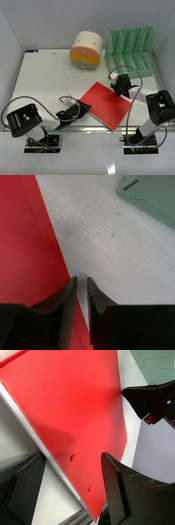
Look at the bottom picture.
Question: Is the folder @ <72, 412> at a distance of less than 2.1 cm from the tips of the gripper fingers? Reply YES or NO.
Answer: NO

